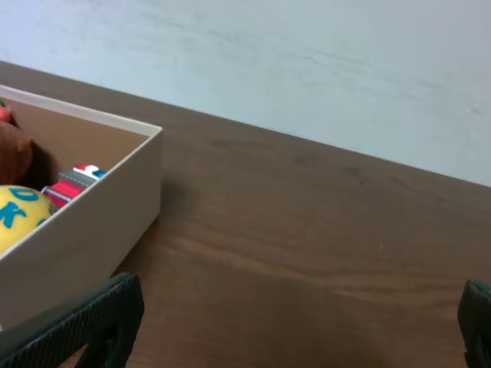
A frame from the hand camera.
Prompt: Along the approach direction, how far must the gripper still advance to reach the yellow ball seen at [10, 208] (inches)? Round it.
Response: 4 in.

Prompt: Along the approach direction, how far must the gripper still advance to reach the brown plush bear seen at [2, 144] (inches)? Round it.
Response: 7 in.

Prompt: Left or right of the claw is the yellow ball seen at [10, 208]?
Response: Left.

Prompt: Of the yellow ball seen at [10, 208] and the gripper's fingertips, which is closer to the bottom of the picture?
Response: The gripper's fingertips.

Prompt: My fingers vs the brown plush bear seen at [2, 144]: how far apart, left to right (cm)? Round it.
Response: Left 24 cm.

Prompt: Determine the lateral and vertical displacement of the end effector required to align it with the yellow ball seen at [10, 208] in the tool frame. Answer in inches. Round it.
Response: Left 7 in, down 1 in.

